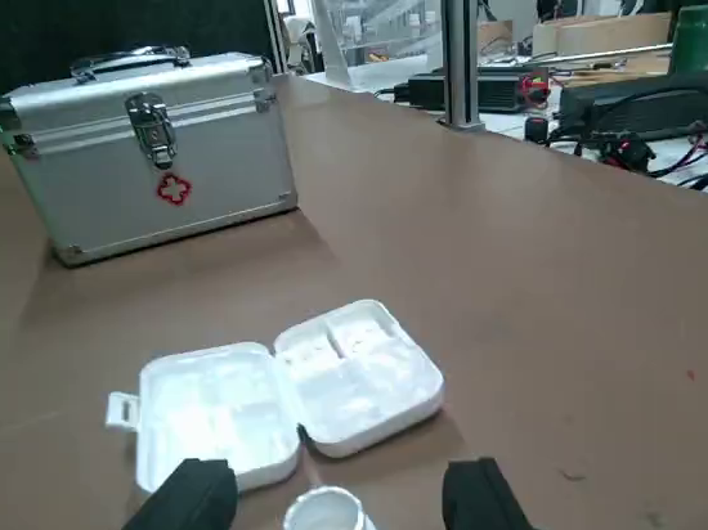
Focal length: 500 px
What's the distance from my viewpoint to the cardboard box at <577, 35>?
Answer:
Somewhere near 1175 millimeters.
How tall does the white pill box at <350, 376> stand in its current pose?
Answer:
Its top is 31 millimeters up.
